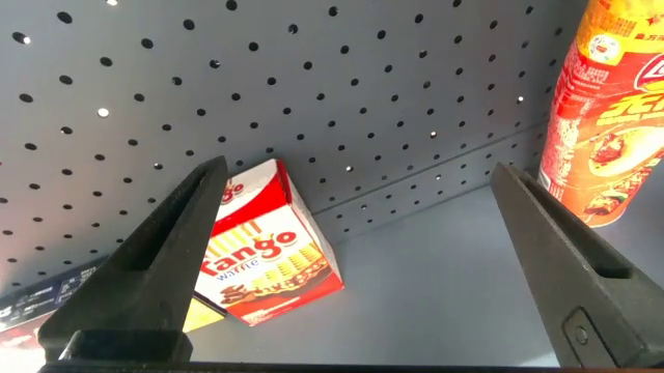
Quick one: depth of the red-and-white wafer box at [269, 249]? (Unit: inches)
9.6 inches
Quick one: depth of the spot at pixel [365, 295]? (Unit: inches)
12.2 inches
Quick one: depth of the spot at pixel [271, 320]? (Unit: inches)
12.6 inches
Quick one: depth of the spot at pixel [515, 138]? (Unit: inches)
12.4 inches
